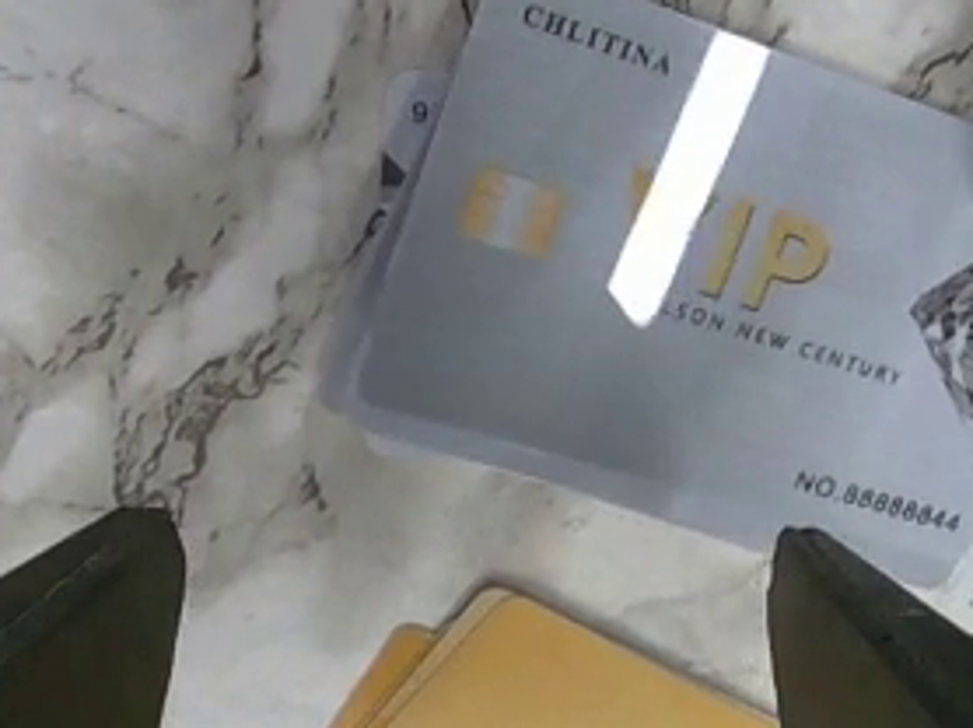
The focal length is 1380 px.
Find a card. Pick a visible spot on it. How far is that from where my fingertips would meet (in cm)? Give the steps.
Where the fingertips would meet: at (461, 561), depth ≈ 14.9 cm
Card: at (841, 362), depth ≈ 18.0 cm
Forward = object depth - fingertip depth = 18.0 - 14.9 = 3.1 cm
Right of the fingertips ≈ 4.9 cm
Down from the fingertips ≈ -2.2 cm
Straight-line distance = √(forward² + right² + down²) = √(3.1² + 4.9² + (-2.2)²) = 6.2 cm
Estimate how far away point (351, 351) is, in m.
0.177
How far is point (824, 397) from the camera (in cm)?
18.3
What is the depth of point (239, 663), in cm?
20.6
